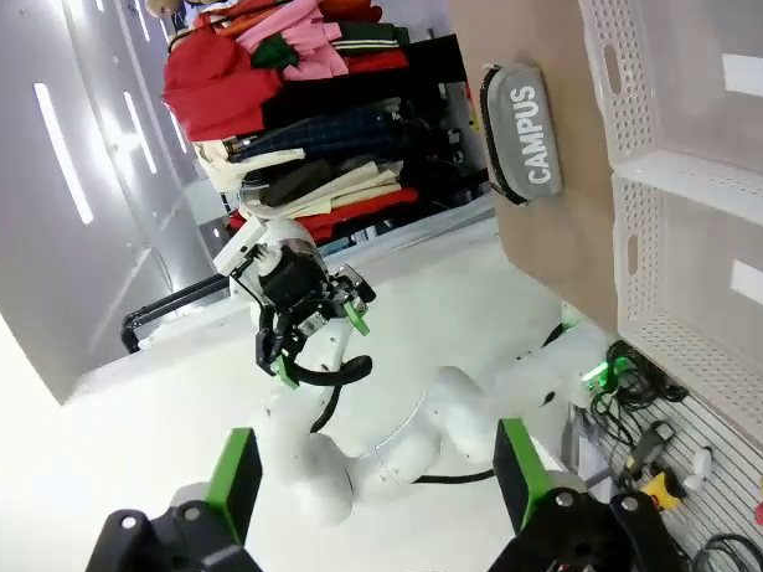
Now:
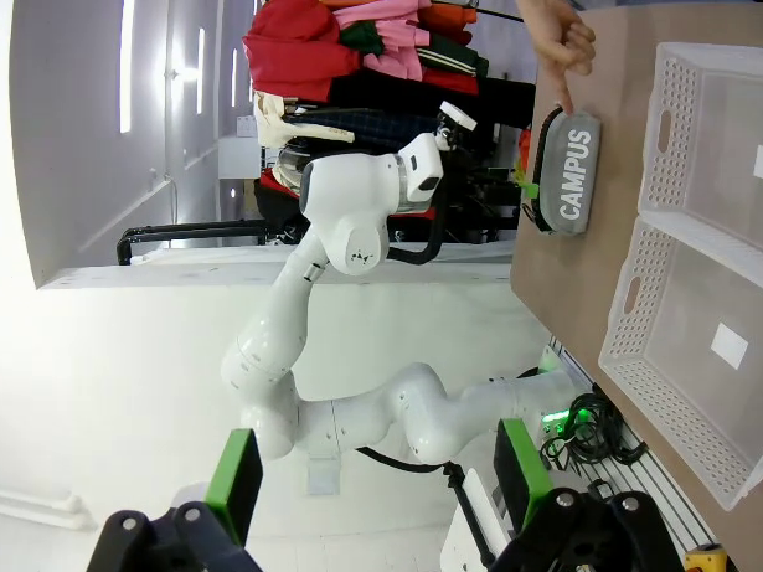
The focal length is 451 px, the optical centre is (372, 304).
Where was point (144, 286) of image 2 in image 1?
[162, 367]
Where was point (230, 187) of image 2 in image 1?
[211, 229]
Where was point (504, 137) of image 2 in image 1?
[451, 91]
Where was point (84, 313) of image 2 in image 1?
[114, 412]
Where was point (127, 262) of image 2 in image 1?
[136, 348]
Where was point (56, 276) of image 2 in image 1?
[76, 385]
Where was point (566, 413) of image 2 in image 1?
[604, 365]
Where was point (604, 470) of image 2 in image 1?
[659, 411]
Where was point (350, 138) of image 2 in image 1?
[301, 154]
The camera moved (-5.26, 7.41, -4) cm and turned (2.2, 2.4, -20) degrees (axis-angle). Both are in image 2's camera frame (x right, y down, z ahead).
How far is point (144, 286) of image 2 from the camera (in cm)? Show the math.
In image 1: (162, 367)
Lens distortion: too large to triangulate
Depth ~ 176.7 cm
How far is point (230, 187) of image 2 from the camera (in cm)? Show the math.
In image 1: (211, 229)
Lens distortion: too large to triangulate
Depth ~ 604.0 cm
